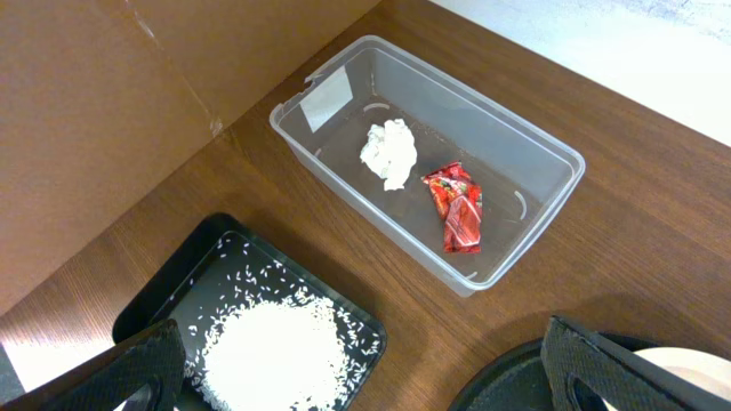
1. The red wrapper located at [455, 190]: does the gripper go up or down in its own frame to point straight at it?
Down
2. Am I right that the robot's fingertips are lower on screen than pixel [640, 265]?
Yes
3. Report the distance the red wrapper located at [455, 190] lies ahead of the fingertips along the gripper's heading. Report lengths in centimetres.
About 33.5 cm
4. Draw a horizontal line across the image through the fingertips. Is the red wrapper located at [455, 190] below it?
No
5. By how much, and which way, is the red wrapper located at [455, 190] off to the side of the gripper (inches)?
Right: 4.1 in
